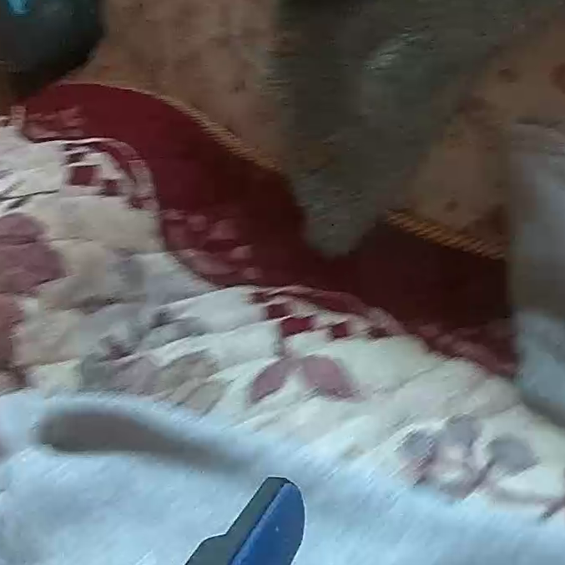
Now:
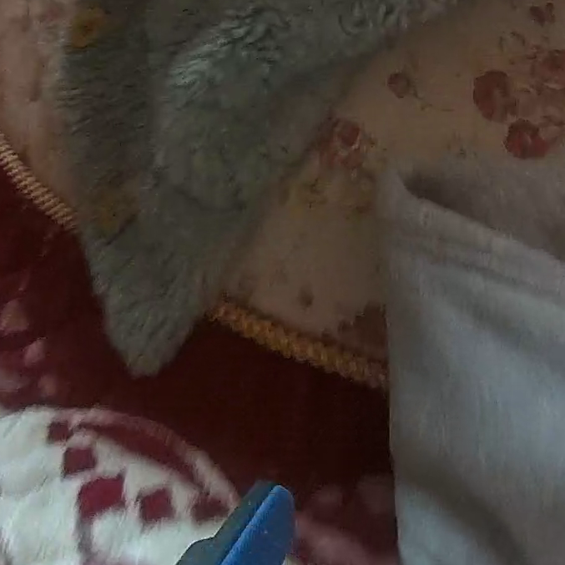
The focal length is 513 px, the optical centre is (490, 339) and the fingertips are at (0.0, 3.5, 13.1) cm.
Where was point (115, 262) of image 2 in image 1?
[316, 186]
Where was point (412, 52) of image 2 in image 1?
[512, 56]
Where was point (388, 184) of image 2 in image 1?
[506, 131]
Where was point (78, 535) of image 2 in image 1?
[276, 347]
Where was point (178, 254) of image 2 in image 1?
[363, 181]
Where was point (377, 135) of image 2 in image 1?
[496, 104]
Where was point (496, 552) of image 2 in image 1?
out of view
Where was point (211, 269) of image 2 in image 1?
[386, 189]
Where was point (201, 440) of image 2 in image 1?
[374, 301]
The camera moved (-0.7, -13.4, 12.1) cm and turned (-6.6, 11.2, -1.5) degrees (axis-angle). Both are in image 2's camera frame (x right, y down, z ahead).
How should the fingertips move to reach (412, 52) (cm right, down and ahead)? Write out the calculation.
In image 1: (512, 56)
Lens distortion: too large to triangulate
Depth: about 22.4 cm
Right of the camera: about -3.9 cm
Down from the camera: about -14.3 cm
Offset = (right, down, depth) - fingertips = (-3.9, -14.3, 22.4) - (0.0, 3.5, 13.1) = (-3.9, -17.8, 9.3) cm
Between the fingers? no
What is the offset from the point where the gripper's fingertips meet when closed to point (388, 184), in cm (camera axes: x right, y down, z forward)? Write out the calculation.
In image 1: (506, 131)
Lens distortion: too large to triangulate
Depth: about 21.7 cm
Right of the camera: about -4.5 cm
Down from the camera: about -6.9 cm
Offset = (right, down, depth) - fingertips = (-4.5, -6.9, 21.7) - (0.0, 3.5, 13.1) = (-4.5, -10.4, 8.6) cm
Between the fingers? no
